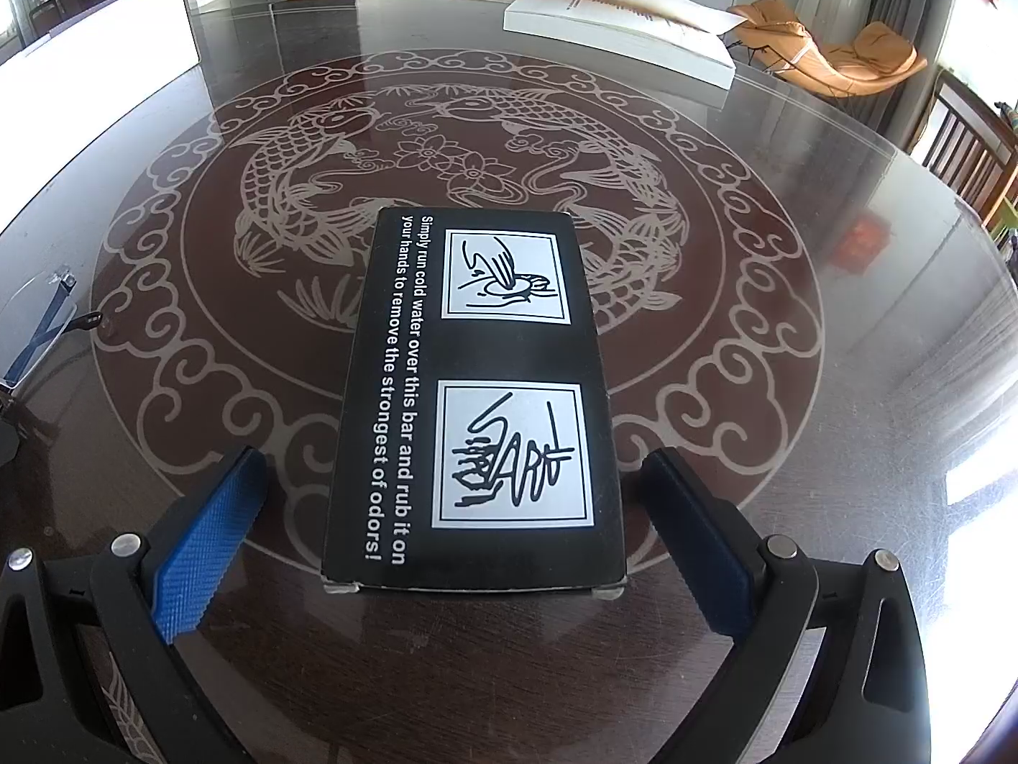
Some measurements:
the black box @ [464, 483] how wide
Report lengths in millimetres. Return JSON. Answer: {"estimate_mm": 60}
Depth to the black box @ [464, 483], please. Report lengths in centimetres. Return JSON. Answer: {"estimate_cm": 8.7}
